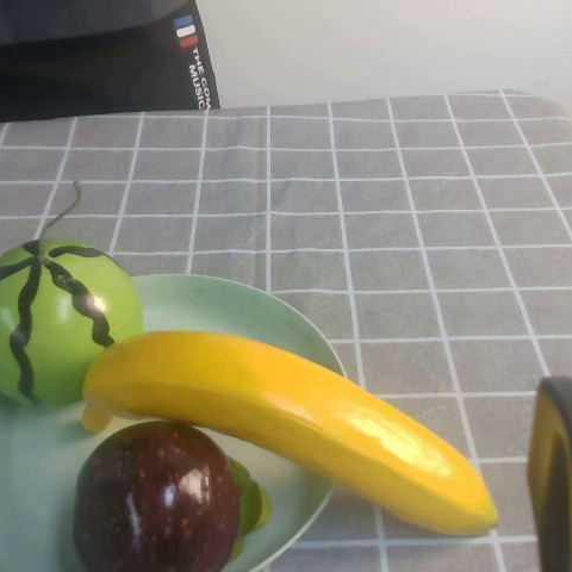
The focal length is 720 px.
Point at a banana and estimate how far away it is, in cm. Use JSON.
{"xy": [247, 390], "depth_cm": 27.6}
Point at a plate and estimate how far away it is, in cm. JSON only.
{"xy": [11, 459], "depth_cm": 33.0}
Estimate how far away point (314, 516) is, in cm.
29.7
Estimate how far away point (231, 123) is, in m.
0.579
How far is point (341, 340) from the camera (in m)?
0.401
